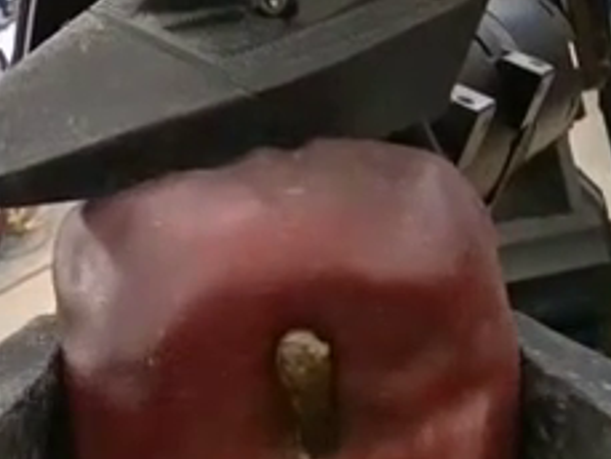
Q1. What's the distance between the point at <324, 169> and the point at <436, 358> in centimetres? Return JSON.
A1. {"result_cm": 2.3}

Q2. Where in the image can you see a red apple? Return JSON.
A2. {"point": [286, 366]}

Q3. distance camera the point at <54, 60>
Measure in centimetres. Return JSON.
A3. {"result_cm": 10.5}

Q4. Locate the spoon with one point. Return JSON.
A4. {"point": null}

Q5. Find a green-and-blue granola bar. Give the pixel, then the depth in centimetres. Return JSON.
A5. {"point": null, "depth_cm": null}

